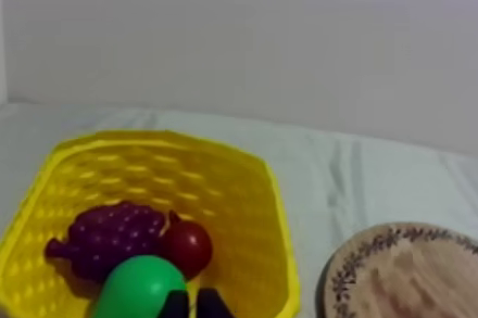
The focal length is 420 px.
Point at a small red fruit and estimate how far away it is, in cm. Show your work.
Location: (188, 246)
Opposite edges: (168, 229), (207, 264)
Span in the image = √((207 - 168)² + (264 - 229)²) = 52 px
Actual span ≈ 4.7 cm
Depth = focal length × actual span / span in the image = 420 × 4.7 / 52 = 38.0 cm
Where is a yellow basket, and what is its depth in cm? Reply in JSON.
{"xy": [268, 228], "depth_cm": 32.8}
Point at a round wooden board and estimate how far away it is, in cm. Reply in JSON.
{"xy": [437, 316], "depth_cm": 36.7}
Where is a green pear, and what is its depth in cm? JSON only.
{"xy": [134, 295], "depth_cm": 30.5}
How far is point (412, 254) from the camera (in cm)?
44.0
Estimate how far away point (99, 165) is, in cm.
38.9
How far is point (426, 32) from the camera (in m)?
0.573
